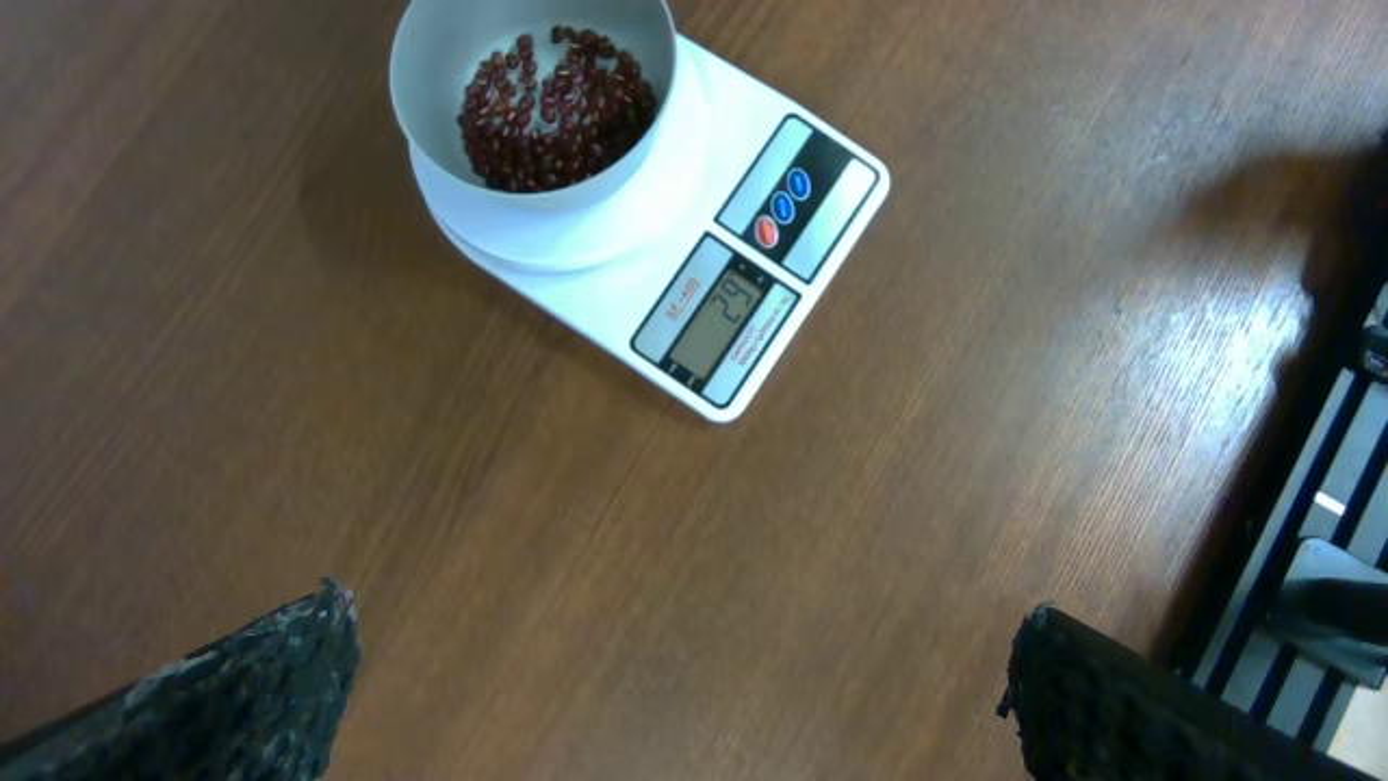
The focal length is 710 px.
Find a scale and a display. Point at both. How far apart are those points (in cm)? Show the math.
Scale: at (682, 270), depth ≈ 33.6 cm
Display: at (734, 296), depth ≈ 33.6 cm
Gap in the image plane ≈ 2.8 cm
Depth gap = 33.6 - 33.6 = 0.0 cm
Straight-line distance = √(gap in the image plane² + depth gap²) = √(2.8² + 0.0²) = 2.8 cm
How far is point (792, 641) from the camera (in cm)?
32.8
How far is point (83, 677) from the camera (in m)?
0.342
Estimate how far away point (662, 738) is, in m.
0.324
